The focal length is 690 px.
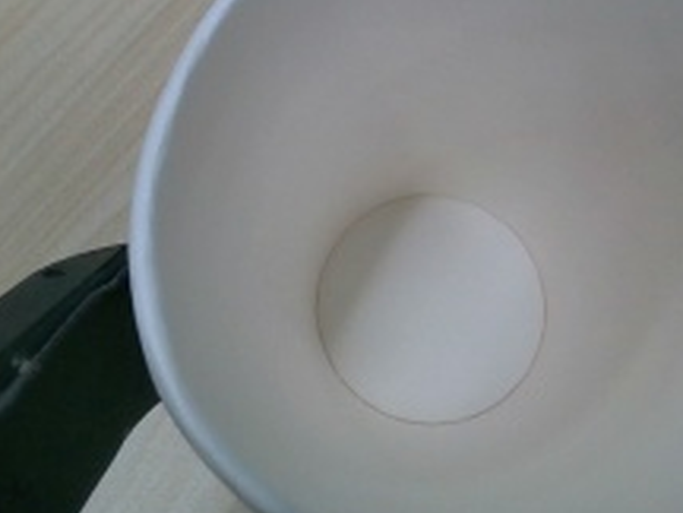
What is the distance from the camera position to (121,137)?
0.645ft

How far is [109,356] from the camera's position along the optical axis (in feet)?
0.257

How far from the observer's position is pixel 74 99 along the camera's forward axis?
199 mm

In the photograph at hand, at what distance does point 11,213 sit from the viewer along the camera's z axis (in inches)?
7.57

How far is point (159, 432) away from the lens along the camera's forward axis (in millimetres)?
180

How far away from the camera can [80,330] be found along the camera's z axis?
0.074 m

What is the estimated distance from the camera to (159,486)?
0.178m

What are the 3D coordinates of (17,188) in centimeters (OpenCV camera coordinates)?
(-8.7, -1.9, 19.4)

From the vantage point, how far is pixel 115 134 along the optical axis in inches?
7.74

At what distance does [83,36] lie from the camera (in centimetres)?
20.3

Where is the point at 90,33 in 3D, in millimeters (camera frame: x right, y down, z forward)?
(-72, -65, 203)

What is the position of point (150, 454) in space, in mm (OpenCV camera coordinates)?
(-47, 49, 179)
